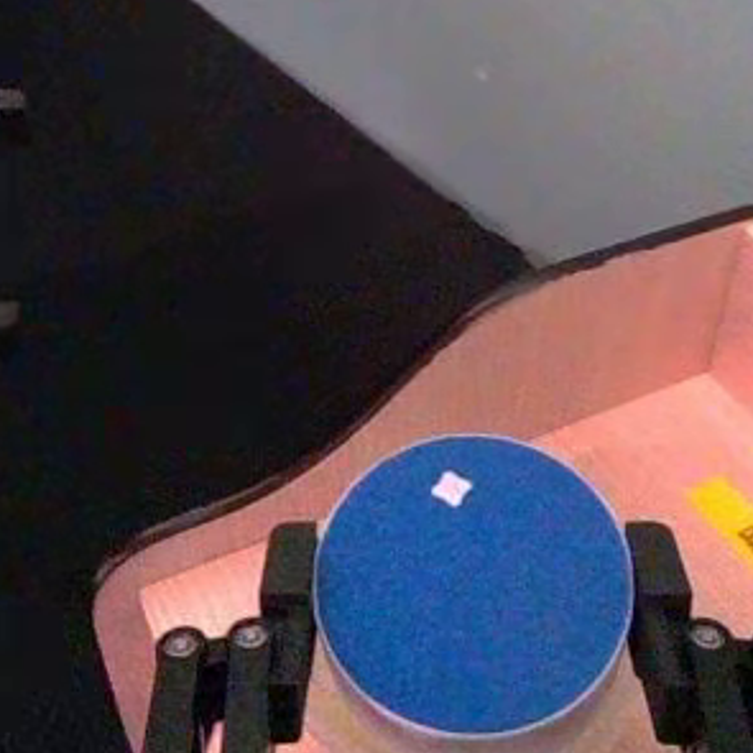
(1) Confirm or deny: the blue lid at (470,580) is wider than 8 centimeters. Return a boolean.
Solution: False
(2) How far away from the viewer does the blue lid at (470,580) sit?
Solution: Roughly 14.7 centimeters.
